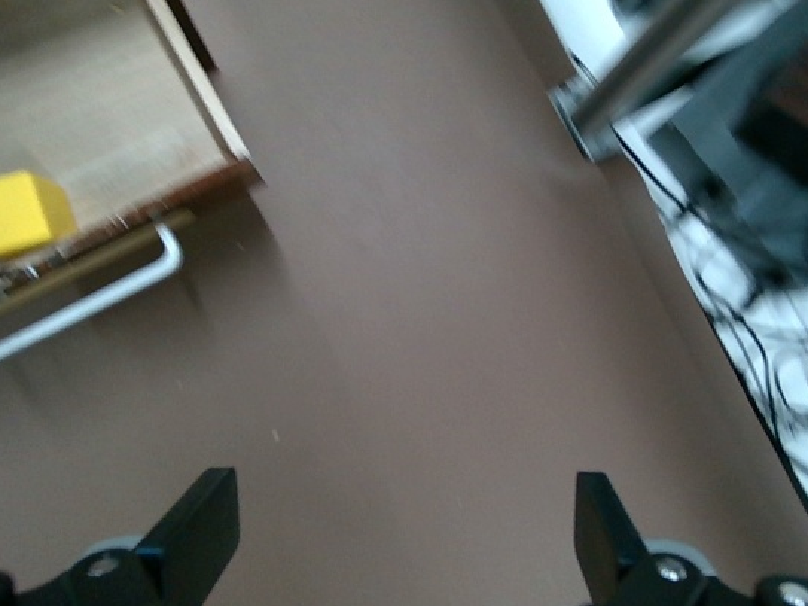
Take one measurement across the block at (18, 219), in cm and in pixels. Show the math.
True size ≈ 5.4 cm
Endpoints: (7, 173), (27, 252)
Apparent size = √((27 − 7)² + (252 − 173)²) = 81 px
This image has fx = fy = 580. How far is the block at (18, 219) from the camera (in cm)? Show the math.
Depth = focal length × true size / apparent size = 580 × 5.4 / 81 = 38.7 cm
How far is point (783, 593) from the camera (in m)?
0.10
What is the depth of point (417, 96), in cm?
61.3
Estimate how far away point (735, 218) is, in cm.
56.1
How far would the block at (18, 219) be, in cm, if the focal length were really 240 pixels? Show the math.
Depth = focal length × true size / apparent size = 240 × 5.4 / 81 = 16.0 cm
